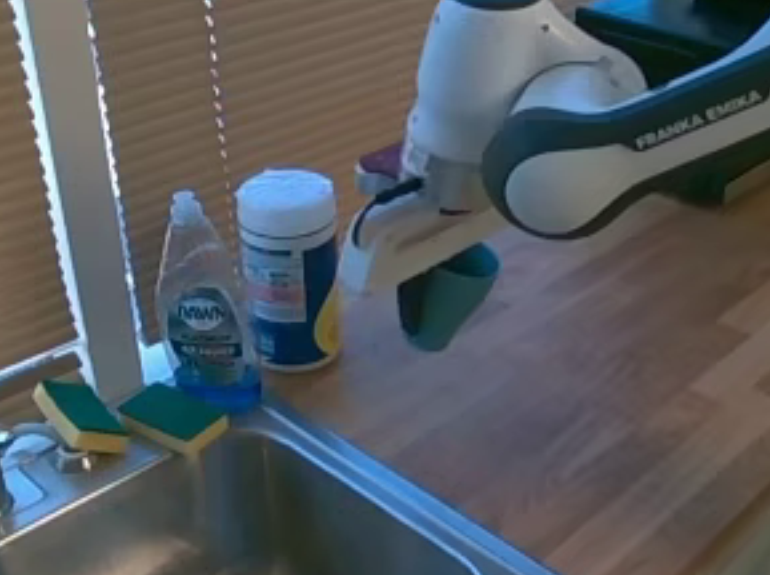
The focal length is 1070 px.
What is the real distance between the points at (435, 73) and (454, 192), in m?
0.102
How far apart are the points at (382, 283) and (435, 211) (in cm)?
7.4
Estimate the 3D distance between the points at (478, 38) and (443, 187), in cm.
13.0
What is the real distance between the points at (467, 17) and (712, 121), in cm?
19.4
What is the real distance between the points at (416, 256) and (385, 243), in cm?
5.7
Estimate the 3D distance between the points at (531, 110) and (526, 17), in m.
0.075
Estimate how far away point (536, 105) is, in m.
0.745
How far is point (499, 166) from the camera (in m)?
0.736
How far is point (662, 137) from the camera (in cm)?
69.1
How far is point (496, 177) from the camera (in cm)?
74.0
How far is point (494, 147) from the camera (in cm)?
74.2
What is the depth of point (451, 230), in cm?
91.9
